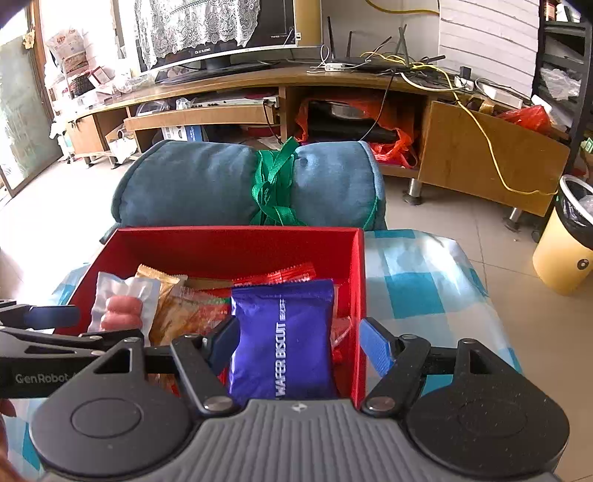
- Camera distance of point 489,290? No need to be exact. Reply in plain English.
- About 583 millimetres from the camera.
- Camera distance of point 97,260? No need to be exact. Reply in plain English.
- About 246 millimetres from the camera.
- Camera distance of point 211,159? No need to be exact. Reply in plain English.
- About 352 millimetres from the camera.
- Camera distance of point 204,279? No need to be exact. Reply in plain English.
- About 300 millimetres from the camera.
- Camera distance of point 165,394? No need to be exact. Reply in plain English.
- About 55 millimetres from the camera.
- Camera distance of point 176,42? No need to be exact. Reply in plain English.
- About 751 millimetres from the camera.
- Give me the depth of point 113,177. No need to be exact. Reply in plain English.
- I'd say 1151 millimetres.
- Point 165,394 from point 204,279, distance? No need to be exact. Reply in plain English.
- approx 257 millimetres
